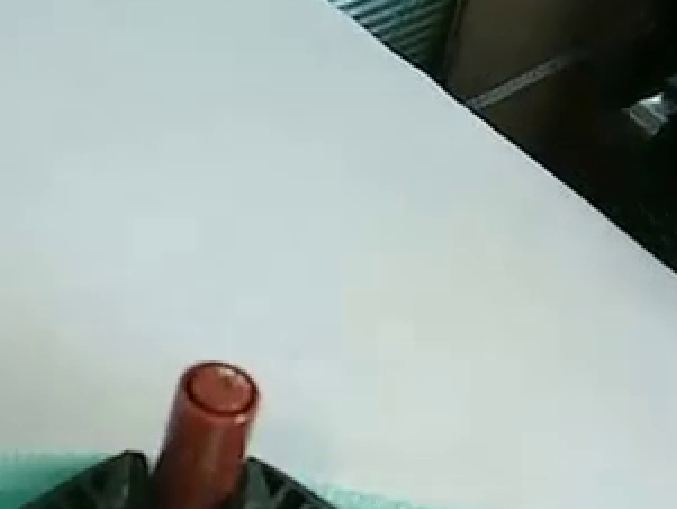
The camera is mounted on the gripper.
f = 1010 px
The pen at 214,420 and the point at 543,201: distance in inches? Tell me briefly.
Straight line: 12.3 inches.
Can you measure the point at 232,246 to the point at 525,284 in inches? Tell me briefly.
roughly 4.4 inches
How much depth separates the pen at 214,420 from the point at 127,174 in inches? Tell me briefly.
9.9 inches.
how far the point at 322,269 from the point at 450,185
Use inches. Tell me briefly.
Just about 2.8 inches.
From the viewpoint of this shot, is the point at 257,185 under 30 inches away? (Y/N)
Y
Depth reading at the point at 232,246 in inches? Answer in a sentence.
I'd estimate 14.7 inches.
